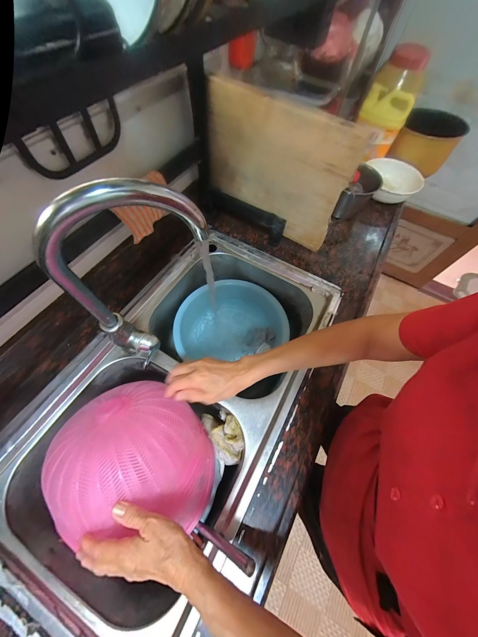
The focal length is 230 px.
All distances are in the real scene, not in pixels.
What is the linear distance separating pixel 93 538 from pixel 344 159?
69.1 centimetres

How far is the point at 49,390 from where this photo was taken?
467 millimetres

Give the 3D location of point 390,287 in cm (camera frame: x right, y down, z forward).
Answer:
(105.5, -21.8, 159.1)

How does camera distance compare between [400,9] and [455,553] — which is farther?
[400,9]

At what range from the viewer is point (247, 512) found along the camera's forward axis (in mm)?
396

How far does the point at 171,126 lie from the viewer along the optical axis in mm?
489

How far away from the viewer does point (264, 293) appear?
702 mm

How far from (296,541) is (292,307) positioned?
3.525 feet

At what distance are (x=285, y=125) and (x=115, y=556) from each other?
2.303ft

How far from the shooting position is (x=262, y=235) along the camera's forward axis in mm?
686

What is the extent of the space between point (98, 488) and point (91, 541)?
0.053 meters

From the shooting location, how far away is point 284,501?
399 millimetres

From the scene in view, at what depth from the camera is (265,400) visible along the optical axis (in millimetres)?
488

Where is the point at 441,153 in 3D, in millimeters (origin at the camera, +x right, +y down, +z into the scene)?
(810, -660, 918)

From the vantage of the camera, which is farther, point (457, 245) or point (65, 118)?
point (457, 245)

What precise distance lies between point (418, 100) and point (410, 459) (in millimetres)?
1438

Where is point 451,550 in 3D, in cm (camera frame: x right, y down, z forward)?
(17.3, 18.9, 18.7)

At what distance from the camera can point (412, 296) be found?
60.50 inches

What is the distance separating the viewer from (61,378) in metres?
0.478

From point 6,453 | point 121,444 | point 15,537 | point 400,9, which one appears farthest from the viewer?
point 400,9

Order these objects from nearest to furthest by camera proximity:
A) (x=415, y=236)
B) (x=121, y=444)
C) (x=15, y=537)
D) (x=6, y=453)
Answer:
(x=121, y=444) → (x=15, y=537) → (x=6, y=453) → (x=415, y=236)

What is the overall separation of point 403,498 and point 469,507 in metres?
0.072

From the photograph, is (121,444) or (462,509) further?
(121,444)
